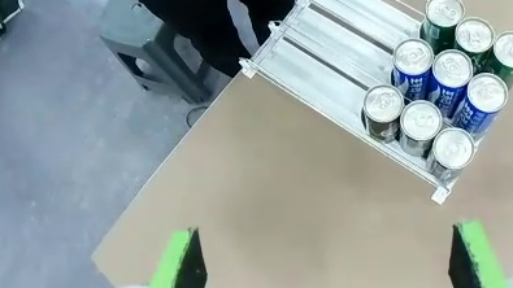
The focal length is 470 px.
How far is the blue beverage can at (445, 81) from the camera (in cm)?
59.1
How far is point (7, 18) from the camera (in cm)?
200.5
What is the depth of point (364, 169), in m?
0.684
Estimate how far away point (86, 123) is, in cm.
177.7
